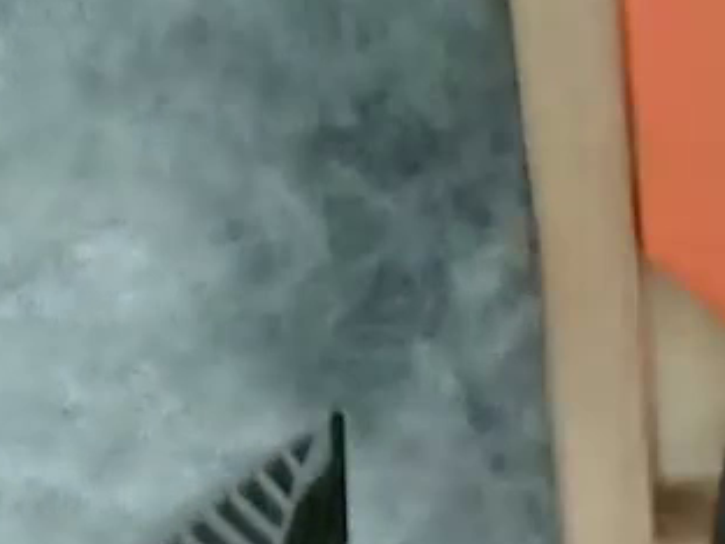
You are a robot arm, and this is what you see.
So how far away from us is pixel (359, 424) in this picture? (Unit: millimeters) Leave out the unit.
126
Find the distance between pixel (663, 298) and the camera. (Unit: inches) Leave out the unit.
4.7
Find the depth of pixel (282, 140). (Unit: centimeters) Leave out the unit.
11.6
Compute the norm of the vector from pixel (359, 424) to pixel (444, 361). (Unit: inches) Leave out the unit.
0.5
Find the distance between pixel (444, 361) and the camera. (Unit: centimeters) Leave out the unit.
12.2
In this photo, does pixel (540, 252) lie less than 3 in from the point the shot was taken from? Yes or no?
No.
